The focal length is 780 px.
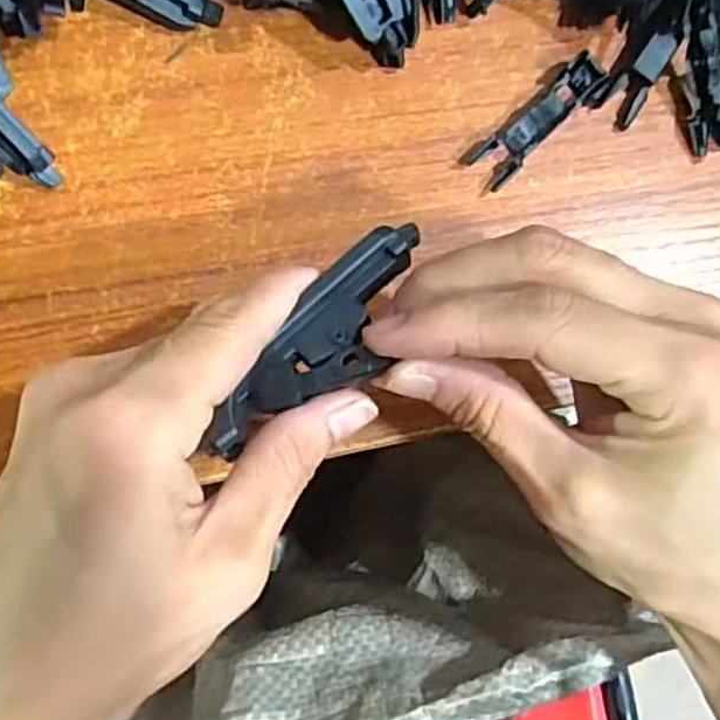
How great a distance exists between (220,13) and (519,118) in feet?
0.328

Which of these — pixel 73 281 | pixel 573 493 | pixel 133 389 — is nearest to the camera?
pixel 133 389

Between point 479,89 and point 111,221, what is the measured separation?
12.5 centimetres

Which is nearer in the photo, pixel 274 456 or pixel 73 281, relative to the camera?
pixel 274 456

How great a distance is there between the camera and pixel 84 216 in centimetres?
23.8

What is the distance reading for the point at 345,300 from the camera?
19.8cm

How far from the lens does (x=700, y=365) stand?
16.3 centimetres

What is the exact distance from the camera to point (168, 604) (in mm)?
161

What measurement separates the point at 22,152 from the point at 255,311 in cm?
9.4

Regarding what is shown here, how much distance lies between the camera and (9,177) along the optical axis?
235 mm

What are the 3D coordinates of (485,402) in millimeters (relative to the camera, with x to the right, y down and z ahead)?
(30, 10, 185)

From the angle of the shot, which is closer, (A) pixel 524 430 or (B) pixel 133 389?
(B) pixel 133 389

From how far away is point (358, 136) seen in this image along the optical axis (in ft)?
0.819

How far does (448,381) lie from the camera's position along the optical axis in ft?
0.614

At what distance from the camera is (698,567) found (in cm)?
18.4

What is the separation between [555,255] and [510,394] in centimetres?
3.5

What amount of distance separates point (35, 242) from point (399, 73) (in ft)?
0.408

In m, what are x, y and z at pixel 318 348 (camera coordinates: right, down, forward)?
(-0.010, -0.003, 0.194)

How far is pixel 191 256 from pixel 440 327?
10.0 cm

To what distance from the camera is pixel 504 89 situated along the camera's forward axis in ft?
0.844

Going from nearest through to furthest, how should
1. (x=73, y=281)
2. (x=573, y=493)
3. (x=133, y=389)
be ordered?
(x=133, y=389) < (x=573, y=493) < (x=73, y=281)

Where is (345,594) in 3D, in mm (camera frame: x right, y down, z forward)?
(-7, 118, 392)

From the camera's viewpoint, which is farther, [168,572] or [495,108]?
[495,108]
